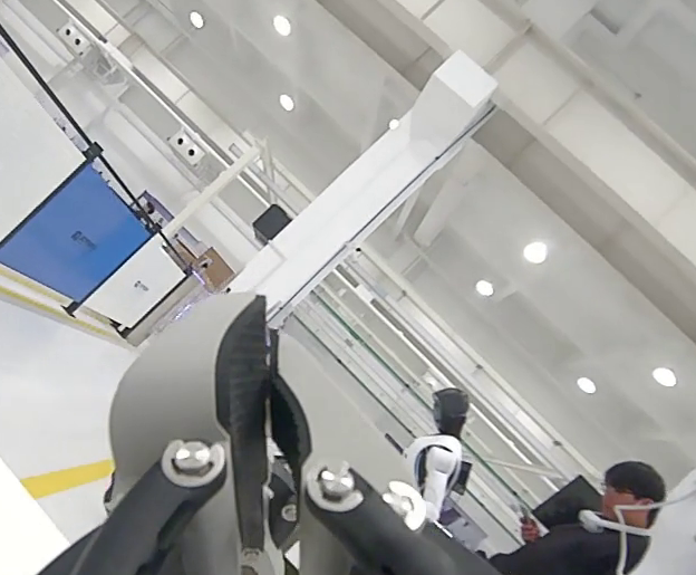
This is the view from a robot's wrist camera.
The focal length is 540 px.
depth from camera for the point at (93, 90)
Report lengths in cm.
687.2cm

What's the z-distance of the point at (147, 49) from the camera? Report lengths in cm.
704.7cm

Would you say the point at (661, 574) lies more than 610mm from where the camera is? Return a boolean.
false

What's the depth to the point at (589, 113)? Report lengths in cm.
427.4cm

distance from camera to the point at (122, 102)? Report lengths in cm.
694.8cm

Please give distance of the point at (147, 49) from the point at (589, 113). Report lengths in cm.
553.2cm

